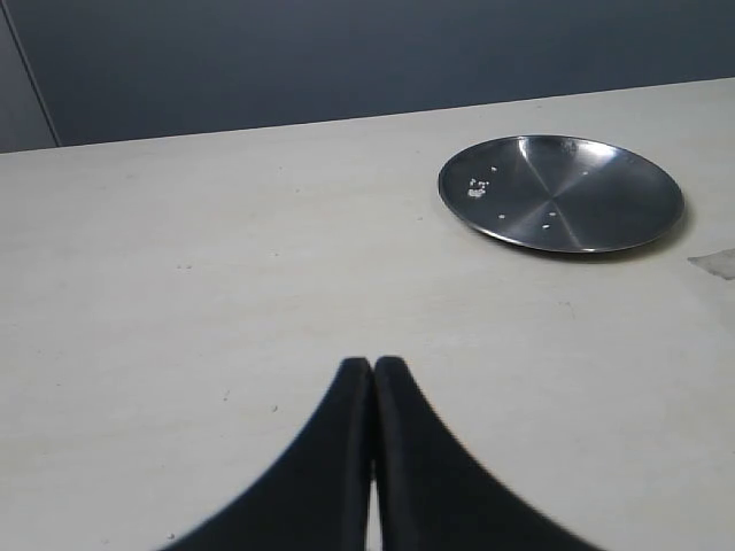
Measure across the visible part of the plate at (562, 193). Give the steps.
Real size ≈ 19.7 cm
Edge pixels: (440, 194), (682, 194)
Apparent size = 682 − 440 = 242 px
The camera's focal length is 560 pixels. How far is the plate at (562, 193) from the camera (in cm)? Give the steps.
Depth = focal length × real size / apparent size = 560 × 19.7 / 242 = 45.6 cm
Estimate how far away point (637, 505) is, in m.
0.270
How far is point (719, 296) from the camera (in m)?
0.388
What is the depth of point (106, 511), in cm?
27.8
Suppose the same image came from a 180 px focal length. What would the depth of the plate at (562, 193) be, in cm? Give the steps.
Depth = focal length × real size / apparent size = 180 × 19.7 / 242 = 14.7 cm
